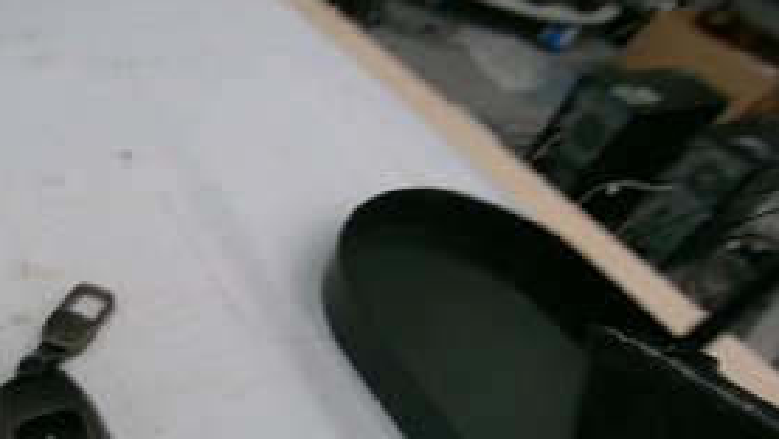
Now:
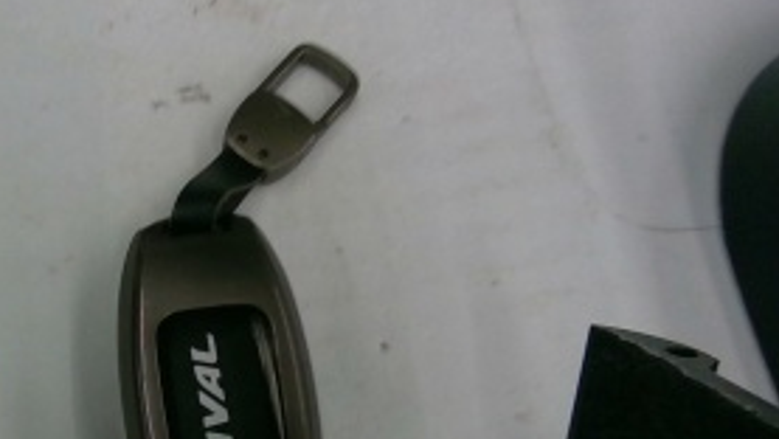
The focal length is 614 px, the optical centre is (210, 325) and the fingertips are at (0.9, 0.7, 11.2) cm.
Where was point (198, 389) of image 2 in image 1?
out of view
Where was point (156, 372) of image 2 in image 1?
out of view
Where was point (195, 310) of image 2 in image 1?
[37, 418]
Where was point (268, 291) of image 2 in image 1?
[81, 403]
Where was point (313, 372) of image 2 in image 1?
out of view
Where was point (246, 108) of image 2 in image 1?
[51, 320]
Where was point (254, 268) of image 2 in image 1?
[69, 392]
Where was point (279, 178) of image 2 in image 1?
[79, 352]
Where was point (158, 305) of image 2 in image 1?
[14, 419]
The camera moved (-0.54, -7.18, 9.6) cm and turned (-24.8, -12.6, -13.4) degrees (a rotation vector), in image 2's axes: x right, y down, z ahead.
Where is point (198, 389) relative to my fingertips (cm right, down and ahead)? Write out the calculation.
Same point in image 1: out of view, so can't triangulate
Estimated depth ≈ 13.3 cm
Right of the camera = (x − centre x) × depth / focal length = (198 − 210) × 13.3 / 614 = -0.3 cm
Down from the camera = (y − centre y) × depth / focal length = (389 − 325) × 13.3 / 614 = 1.4 cm
Offset = (right, down, depth) − fingertips = (-0.3, 1.4, 13.3) − (0.9, 0.7, 11.2) = (-1.2, 0.7, 2.1) cm
Would closing now pinch that exact spot? no
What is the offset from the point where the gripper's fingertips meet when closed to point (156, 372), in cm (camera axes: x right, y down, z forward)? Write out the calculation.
Same point in image 1: out of view, so can't triangulate
Estimated depth ≈ 12.8 cm
Right of the camera = (x − centre x) × depth / focal length = (156 − 210) × 12.8 / 614 = -1.1 cm
Down from the camera = (y − centre y) × depth / focal length = (372 − 325) × 12.8 / 614 = 1.0 cm
Offset = (right, down, depth) − fingertips = (-1.1, 1.0, 12.8) − (0.9, 0.7, 11.2) = (-2.0, 0.3, 1.6) cm
Would closing now pinch that exact spot? maybe
